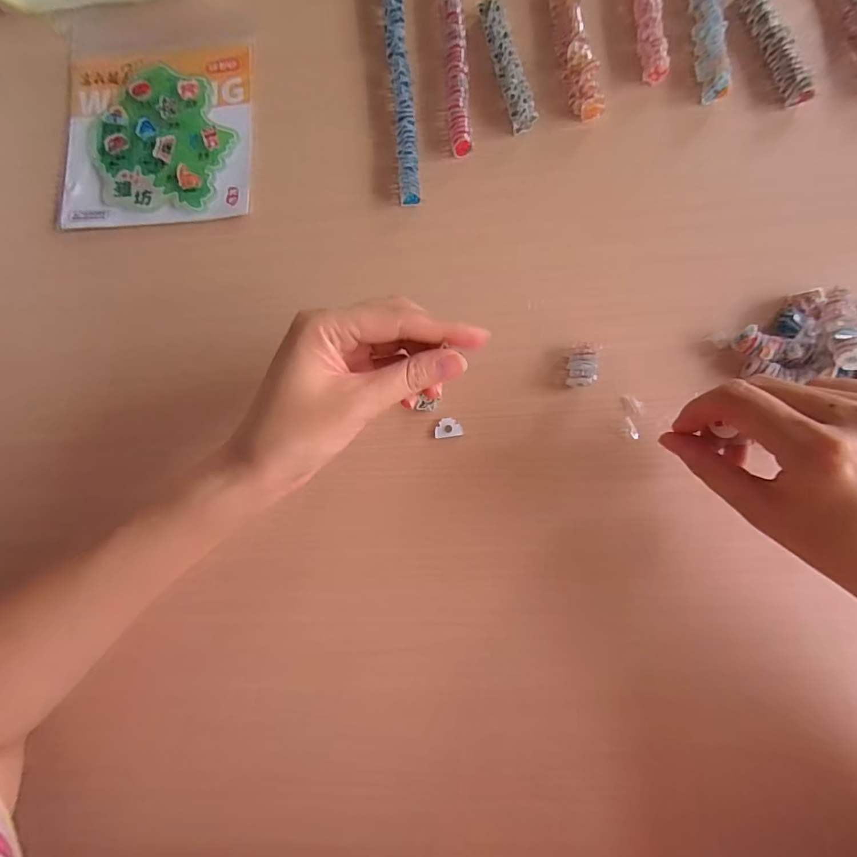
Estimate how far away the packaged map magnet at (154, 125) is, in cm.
32.5
